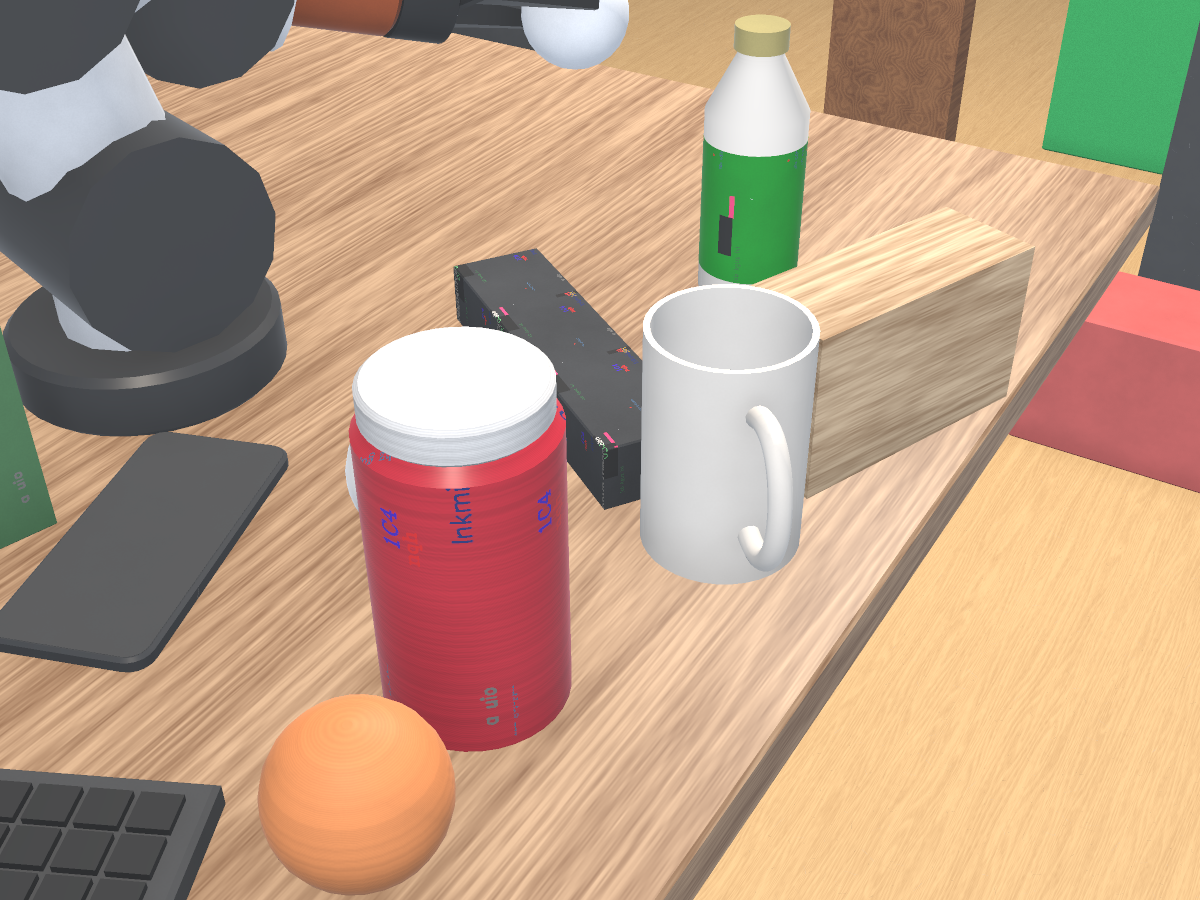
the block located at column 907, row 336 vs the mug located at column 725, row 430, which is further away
The block

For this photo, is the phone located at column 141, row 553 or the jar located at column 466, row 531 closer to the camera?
The jar

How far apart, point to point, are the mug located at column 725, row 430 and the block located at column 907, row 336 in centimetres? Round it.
13 cm

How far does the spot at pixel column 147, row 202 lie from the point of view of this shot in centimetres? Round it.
66 cm

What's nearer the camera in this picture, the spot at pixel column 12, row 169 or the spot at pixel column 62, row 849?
The spot at pixel column 62, row 849

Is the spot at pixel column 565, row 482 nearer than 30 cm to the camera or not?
Nope

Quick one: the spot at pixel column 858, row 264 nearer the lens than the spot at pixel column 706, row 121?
Yep

